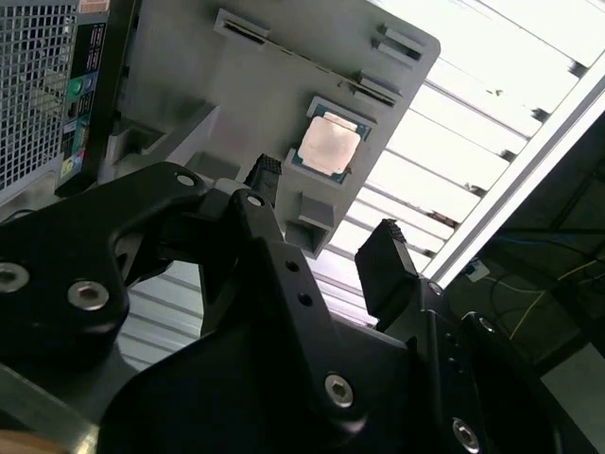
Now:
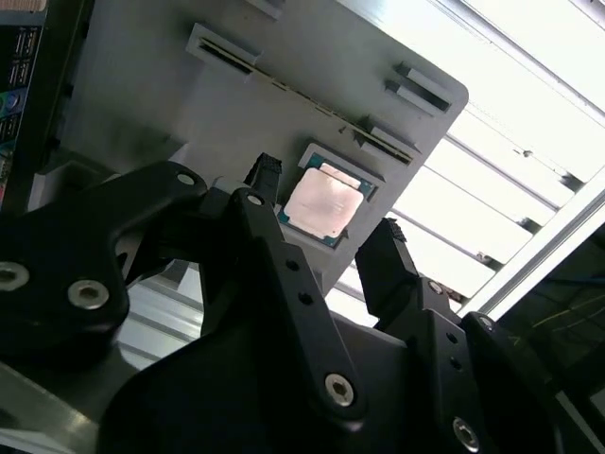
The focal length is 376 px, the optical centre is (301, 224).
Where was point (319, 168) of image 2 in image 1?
[322, 116]
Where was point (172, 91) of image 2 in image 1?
[204, 64]
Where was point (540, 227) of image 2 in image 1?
[515, 156]
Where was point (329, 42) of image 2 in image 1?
[323, 13]
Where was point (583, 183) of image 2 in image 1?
[549, 114]
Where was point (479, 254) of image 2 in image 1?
[467, 185]
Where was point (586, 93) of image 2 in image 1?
[542, 35]
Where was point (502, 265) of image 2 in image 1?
[486, 191]
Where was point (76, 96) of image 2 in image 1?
[131, 76]
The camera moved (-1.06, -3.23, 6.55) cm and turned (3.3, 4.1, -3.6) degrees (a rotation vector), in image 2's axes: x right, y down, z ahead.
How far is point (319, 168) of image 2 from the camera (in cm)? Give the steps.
Same point in image 1: (322, 116)
Lens distortion: small
With the camera's turn undone = (322, 116) rotated by (-3.3, -4.1, 3.6) degrees = (301, 140)
Shift in y = 140 - 168 = -28 px
Pixels from centre = 140 - 224 = -84 px
Depth = (focal length * move down - pixels from centre * move ahead) / shift = (376 * (-3.23) - (-84) * 6.55) / (-28) = (-1214.48 - (-550.2)) / (-28) = -664.28 / (-28) = 23.7 cm
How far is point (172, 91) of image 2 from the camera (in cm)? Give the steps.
Same point in image 1: (204, 64)
Lens distortion: small
With the camera's turn undone = (204, 64) rotated by (-3.3, -4.1, 3.6) degrees = (187, 80)
Shift in x = 187 - 172 = 15 px
Pixels from centre = 187 - 301 = -114 px
Depth = (focal length * move right - pixels from centre * move ahead) / shift = (376 * (-1.06) - (-114) * 6.55) / 15 = (-398.56 - (-746.7)) / 15 = 348.14 / 15 = 23.2 cm
